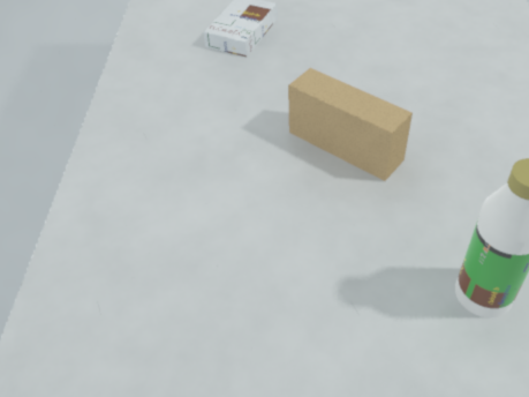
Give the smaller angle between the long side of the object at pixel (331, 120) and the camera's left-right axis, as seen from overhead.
39°
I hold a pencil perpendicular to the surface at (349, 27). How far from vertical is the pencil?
0°
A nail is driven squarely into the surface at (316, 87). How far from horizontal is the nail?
90°
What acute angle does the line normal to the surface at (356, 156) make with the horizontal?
0°
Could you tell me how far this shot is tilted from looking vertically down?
42°
